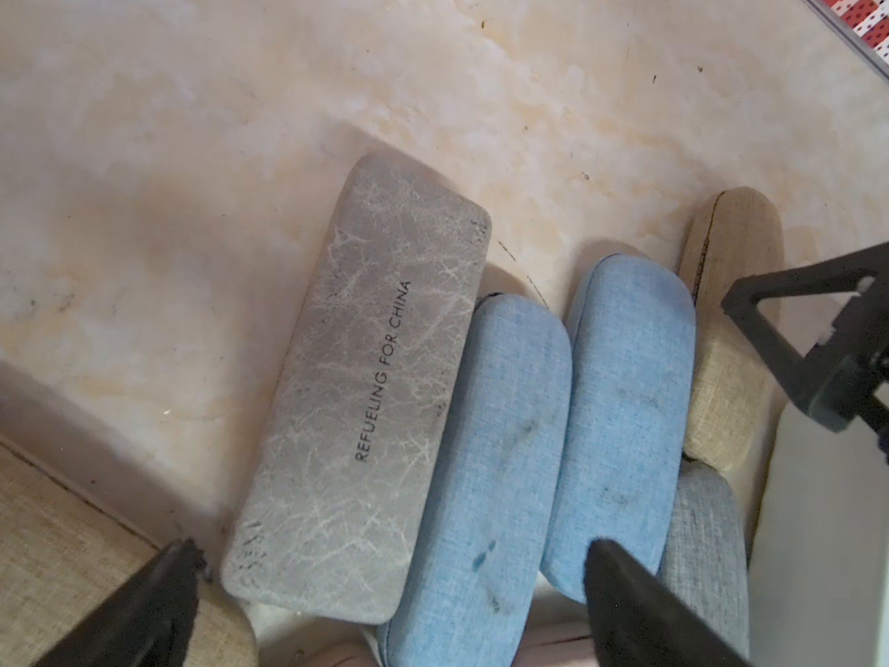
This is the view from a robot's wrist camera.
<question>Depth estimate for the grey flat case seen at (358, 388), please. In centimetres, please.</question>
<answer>16.5 centimetres</answer>
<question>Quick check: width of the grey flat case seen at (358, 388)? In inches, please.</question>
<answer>2.6 inches</answer>
